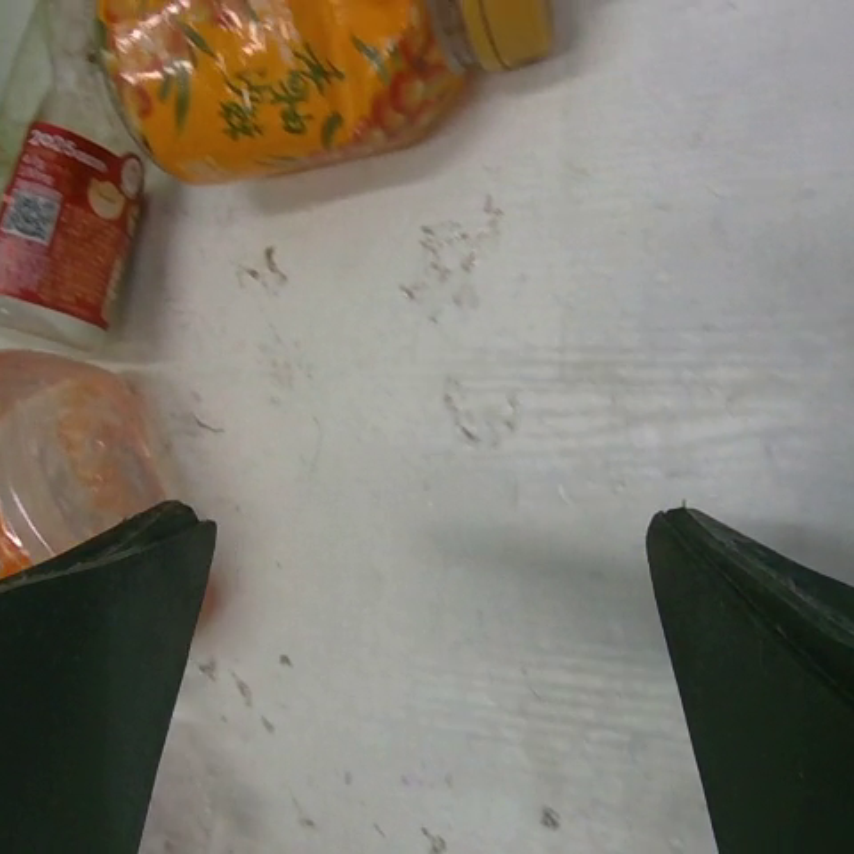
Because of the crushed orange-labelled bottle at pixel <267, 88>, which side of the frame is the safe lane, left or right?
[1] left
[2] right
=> [2]
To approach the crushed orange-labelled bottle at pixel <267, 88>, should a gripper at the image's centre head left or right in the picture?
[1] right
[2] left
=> [2]
